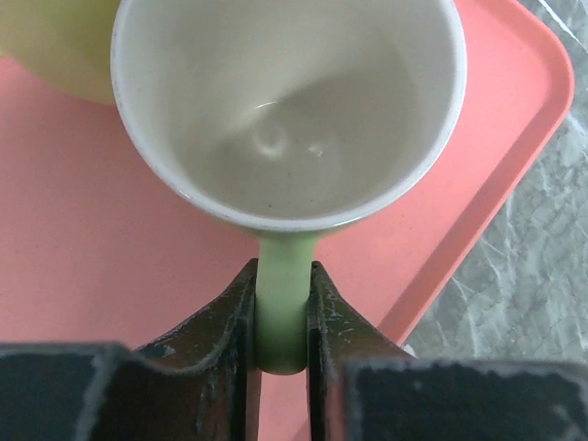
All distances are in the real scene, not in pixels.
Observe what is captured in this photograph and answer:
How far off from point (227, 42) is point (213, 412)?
107mm

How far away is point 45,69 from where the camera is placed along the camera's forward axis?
0.142 m

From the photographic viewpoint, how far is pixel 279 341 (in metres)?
0.112

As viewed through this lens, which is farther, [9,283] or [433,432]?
[9,283]

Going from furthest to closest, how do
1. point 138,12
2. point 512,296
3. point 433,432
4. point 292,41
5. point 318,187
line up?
point 512,296
point 318,187
point 292,41
point 138,12
point 433,432

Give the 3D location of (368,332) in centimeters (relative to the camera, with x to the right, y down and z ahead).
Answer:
(1.5, 2.2, 8.6)

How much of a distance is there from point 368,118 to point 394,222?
0.241 feet

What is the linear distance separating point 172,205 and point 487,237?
147 mm

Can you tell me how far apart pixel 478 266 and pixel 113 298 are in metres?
0.164

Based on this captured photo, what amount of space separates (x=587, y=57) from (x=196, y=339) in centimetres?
25.2

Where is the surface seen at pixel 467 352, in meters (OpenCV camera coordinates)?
(0.080, 0.060, 0.202)

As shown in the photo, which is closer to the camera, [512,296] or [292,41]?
[292,41]

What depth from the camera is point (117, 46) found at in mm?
98

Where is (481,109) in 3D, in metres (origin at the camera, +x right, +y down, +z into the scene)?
(0.092, -0.055, 0.214)

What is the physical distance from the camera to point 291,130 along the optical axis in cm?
16.3

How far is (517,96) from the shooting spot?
0.711 feet

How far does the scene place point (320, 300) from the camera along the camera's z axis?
4.05 inches

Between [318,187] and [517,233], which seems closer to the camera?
[318,187]

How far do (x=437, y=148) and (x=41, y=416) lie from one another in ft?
0.283

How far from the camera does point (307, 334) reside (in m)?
0.102

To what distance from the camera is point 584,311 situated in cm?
21.0

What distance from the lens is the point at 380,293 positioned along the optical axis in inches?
7.81

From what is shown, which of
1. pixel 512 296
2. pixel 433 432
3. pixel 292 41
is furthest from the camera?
pixel 512 296
